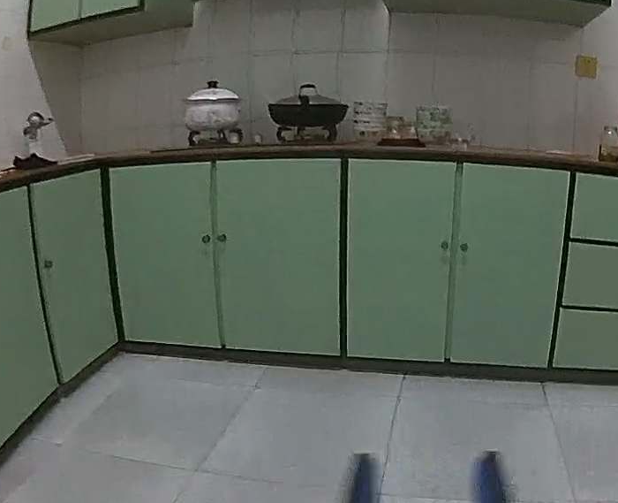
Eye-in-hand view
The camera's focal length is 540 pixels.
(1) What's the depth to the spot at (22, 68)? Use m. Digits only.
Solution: 2.120
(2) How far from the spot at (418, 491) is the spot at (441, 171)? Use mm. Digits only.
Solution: 980
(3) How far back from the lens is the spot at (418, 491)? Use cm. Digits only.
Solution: 123.8
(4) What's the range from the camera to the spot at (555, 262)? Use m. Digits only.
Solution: 1.646
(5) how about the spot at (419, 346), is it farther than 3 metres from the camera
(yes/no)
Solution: No.
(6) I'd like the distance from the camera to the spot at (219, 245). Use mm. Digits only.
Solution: 1950
